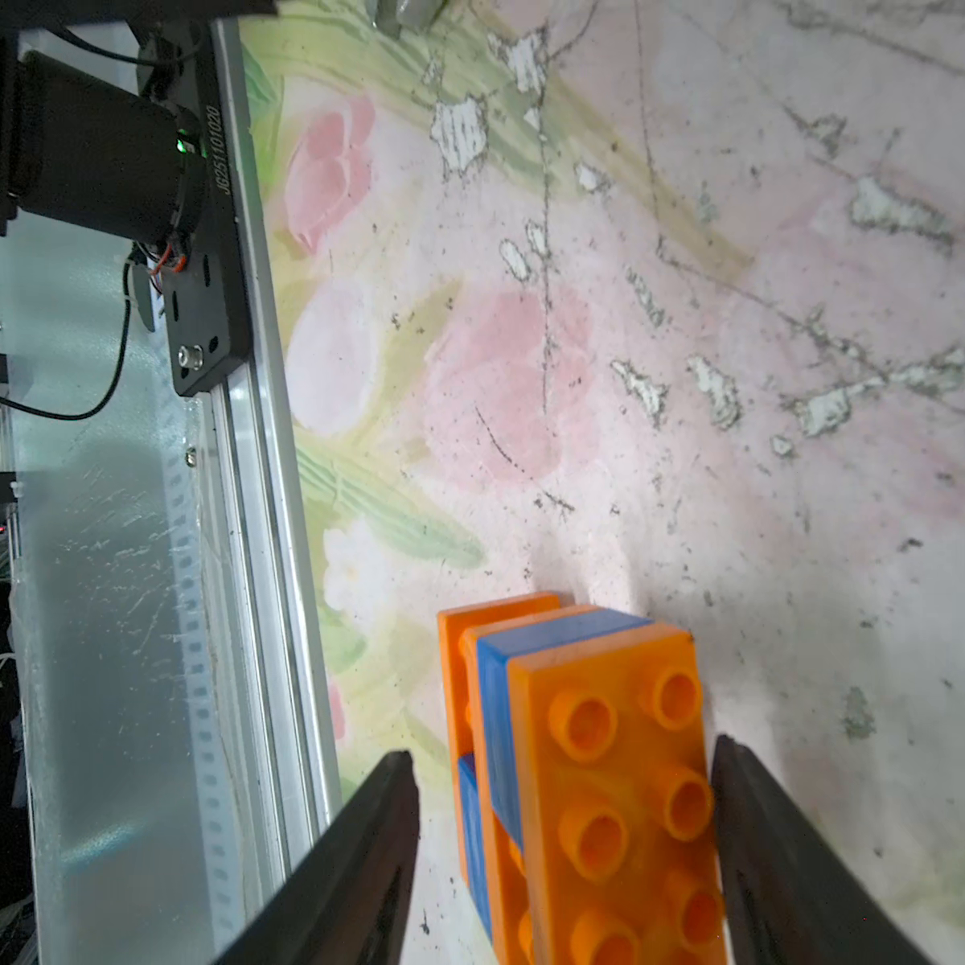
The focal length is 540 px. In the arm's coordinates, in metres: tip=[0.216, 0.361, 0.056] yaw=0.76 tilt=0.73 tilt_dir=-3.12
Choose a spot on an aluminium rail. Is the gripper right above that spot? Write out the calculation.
Aluminium rail: at (273, 548)
Spot straight below the gripper: (562, 780)
Offset right in the image ≈ -0.199 m
Offset up in the image ≈ 0.015 m
Image right, in the arm's axes = (cos(yaw), sin(yaw)) = (cos(0.76), sin(0.76)) = (0.725, 0.689)
Image up, in the arm's axes = (-sin(yaw), cos(yaw)) = (-0.689, 0.725)
Move = offset right × image right + offset up × image up = -0.199 × (0.725, 0.689) + 0.015 × (-0.689, 0.725) = (-0.155, -0.126) m
Goal = tip + move = (0.216, 0.361) + (-0.155, -0.126) = (0.061, 0.235) m
Distance to move = √((-0.155)² + (-0.126)²) = 0.200 m
Lined up (within 0.02 m)? 0.200 ≥ 0.02, so no
